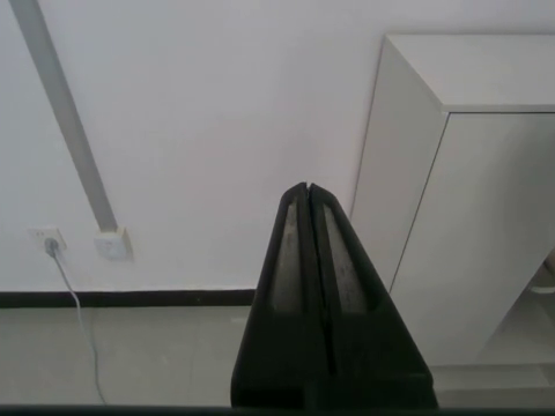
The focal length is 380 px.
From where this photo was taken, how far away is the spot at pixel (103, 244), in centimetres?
I'd say 81.4 cm.
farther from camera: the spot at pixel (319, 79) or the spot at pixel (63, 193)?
The spot at pixel (63, 193), it's more distant.
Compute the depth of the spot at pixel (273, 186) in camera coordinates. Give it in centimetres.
Looks like 76.6 cm.
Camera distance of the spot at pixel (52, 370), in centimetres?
87.3 cm, roughly.
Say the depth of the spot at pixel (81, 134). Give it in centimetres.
Roughly 67.2 cm.
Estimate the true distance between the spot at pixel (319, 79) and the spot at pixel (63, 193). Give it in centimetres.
Around 55.2 cm, point to point.
